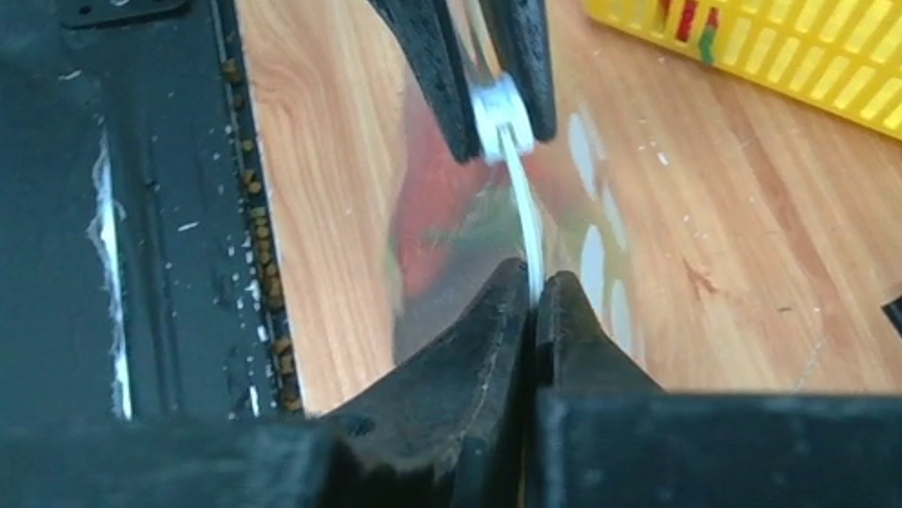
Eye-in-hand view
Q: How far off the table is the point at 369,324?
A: It's 0.0 centimetres up.
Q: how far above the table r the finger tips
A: I'd estimate 22.9 centimetres.
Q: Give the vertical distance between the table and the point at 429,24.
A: It's 27.1 centimetres up.
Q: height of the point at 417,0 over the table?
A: Its height is 27.5 centimetres.
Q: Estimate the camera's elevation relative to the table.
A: It's 36.8 centimetres up.
